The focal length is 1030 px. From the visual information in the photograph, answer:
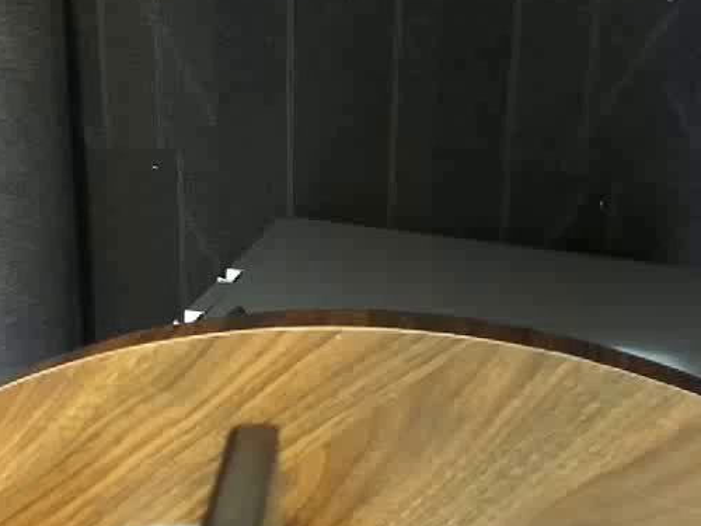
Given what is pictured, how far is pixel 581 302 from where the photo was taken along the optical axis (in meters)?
1.18

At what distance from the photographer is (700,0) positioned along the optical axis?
4.361ft

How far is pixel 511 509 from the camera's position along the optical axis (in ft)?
1.36

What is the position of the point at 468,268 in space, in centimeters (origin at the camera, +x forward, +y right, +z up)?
(127.8, 14.7, -0.8)

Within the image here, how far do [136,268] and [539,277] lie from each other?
1.998 feet

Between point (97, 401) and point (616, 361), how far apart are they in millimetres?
214

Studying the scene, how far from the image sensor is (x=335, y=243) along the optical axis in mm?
1353

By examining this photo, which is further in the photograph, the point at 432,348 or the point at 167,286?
the point at 167,286

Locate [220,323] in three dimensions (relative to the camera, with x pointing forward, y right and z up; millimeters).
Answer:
(419, -53, -25)

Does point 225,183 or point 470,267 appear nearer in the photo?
point 470,267

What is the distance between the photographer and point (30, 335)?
1.24m

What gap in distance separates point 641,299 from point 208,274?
2.068 feet

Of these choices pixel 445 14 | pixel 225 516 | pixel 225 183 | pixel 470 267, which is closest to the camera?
pixel 225 516

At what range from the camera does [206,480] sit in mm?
433

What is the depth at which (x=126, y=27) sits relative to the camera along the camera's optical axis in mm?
1448

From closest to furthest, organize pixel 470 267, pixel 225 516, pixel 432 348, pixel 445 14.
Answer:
1. pixel 225 516
2. pixel 432 348
3. pixel 470 267
4. pixel 445 14

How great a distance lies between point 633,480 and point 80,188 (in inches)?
48.78

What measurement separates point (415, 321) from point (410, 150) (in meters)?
1.04

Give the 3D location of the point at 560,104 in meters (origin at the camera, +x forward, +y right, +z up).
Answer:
(1.388, 0.278, 0.208)

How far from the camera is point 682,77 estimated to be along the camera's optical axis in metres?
1.36

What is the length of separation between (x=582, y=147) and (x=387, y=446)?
41.35 inches

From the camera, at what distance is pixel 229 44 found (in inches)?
56.37

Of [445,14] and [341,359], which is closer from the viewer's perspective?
[341,359]
